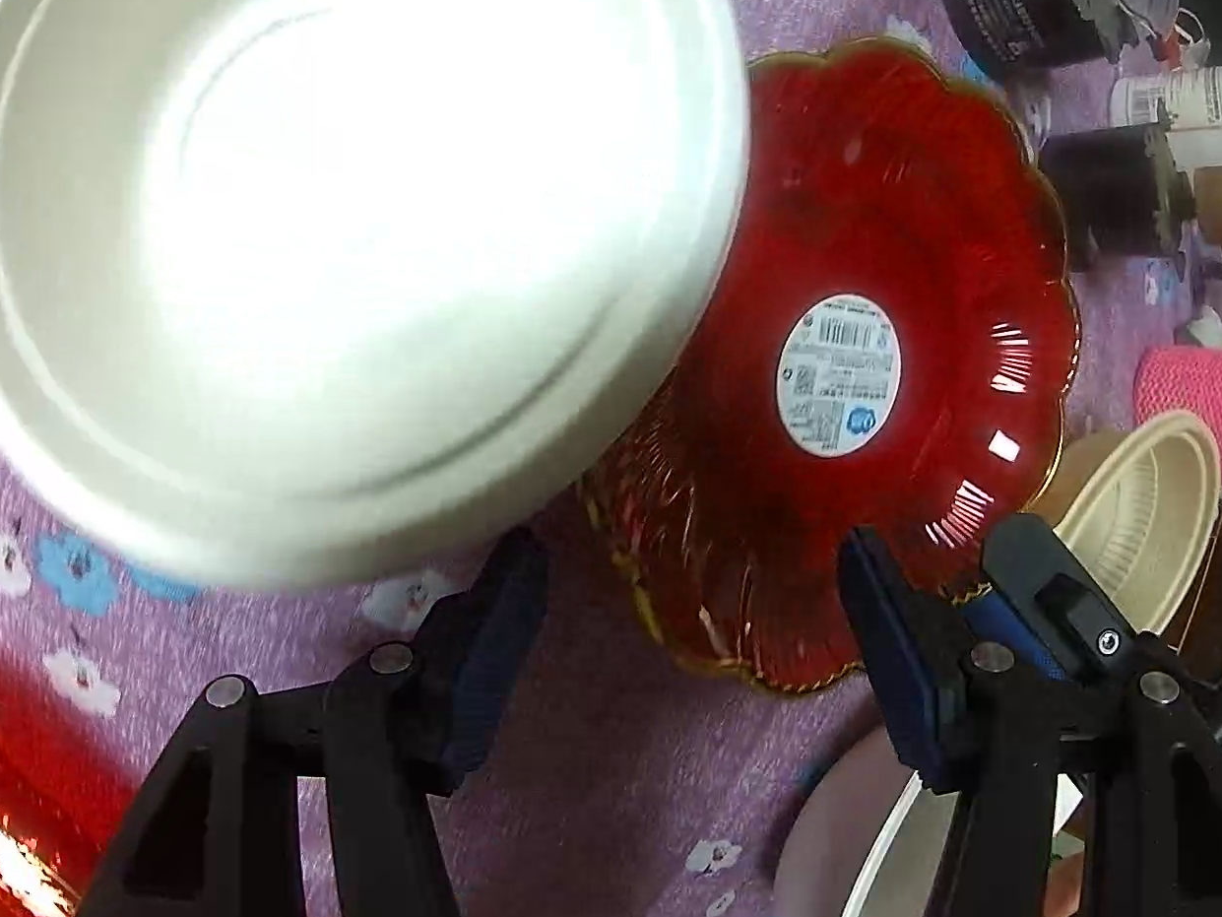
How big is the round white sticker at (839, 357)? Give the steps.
Actual size ≈ 4.4 cm
Edge pixels: (839, 294), (839, 456)
Size in pixels = 456 - 294 = 162 px
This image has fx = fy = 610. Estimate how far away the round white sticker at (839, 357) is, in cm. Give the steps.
Depth = focal length × actual size / size in pixels = 610 × 4.4 / 162 = 16.6 cm
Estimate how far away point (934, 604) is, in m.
0.090
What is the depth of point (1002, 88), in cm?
19.8
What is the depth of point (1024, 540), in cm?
11.7
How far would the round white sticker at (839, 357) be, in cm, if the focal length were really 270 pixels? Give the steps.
Depth = focal length × actual size / size in pixels = 270 × 4.4 / 162 = 7.3 cm
